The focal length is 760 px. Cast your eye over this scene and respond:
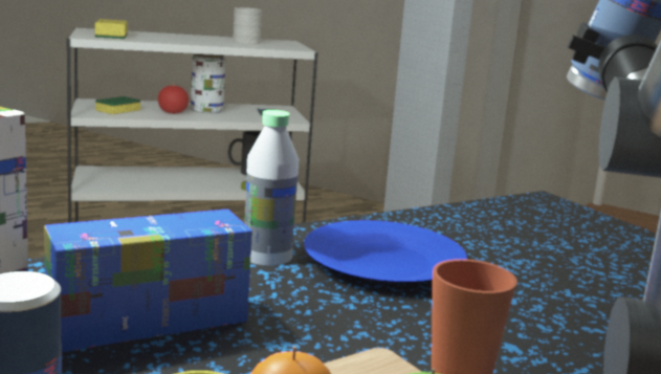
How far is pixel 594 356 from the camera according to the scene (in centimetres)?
74.9

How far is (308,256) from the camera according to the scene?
949 mm

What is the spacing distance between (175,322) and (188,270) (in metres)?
0.05

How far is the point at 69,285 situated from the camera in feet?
2.21

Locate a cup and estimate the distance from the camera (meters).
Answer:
(469, 321), 0.619 meters

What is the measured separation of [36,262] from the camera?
871 mm

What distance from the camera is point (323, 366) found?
577mm

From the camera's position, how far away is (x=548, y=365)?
72.6 cm

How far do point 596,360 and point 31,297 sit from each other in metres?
0.52

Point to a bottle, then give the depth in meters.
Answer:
[271, 192], 0.885 meters

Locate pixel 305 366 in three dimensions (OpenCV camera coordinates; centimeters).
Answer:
(-1.8, 13.1, 56.6)

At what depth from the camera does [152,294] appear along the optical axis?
0.71 meters

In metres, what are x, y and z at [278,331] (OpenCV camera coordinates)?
(-0.051, 0.141, 0.753)

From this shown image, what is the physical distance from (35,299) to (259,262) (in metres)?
0.44

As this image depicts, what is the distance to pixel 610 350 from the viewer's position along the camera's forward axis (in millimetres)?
484
